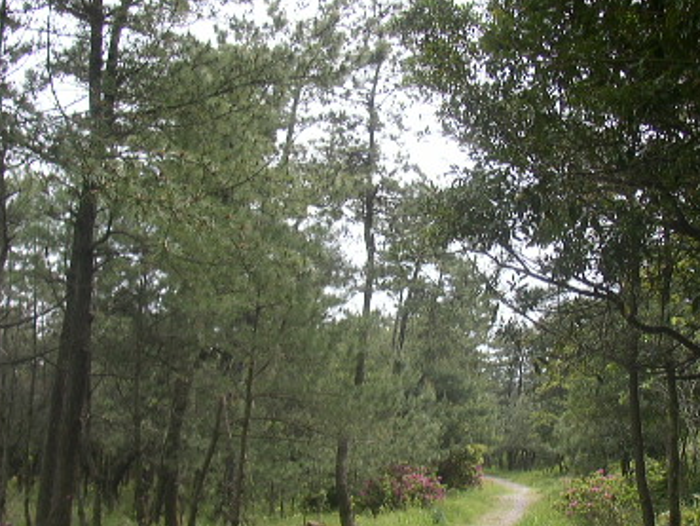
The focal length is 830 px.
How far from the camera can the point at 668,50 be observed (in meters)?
4.66

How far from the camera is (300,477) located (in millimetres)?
16178

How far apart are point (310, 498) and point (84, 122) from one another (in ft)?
49.9

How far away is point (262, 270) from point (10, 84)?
438cm

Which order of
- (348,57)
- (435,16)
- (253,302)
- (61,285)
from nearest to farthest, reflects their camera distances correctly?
(435,16) → (348,57) → (253,302) → (61,285)

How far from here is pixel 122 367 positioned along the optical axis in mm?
15685

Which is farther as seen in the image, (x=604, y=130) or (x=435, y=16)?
(x=435, y=16)

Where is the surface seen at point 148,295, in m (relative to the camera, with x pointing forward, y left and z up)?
(15.21, 3.58, -0.59)

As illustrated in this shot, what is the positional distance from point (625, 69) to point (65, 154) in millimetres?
4387

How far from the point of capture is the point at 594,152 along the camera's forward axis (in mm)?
5872

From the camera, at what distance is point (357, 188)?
14.2m

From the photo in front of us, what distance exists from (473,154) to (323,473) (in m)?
11.7

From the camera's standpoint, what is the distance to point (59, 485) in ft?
39.0

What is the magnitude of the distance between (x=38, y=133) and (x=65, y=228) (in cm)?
799

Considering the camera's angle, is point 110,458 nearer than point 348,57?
No

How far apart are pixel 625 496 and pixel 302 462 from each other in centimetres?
644

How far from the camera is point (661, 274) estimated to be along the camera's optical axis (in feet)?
22.1

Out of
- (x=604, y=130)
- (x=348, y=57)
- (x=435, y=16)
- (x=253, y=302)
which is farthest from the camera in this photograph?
(x=253, y=302)

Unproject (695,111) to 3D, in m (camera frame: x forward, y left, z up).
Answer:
(4.98, -2.10, 0.92)

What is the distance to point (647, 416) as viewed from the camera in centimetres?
1499

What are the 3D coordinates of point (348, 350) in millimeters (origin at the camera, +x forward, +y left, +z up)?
(15781, 25, -1658)

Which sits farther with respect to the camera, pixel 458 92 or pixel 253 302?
pixel 253 302

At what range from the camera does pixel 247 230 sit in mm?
9589
